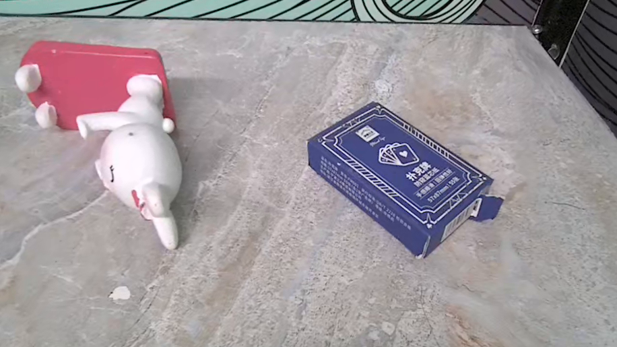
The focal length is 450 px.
the navy card packet depth from viewpoint: 258 mm
the navy card packet maximum length: 94 mm
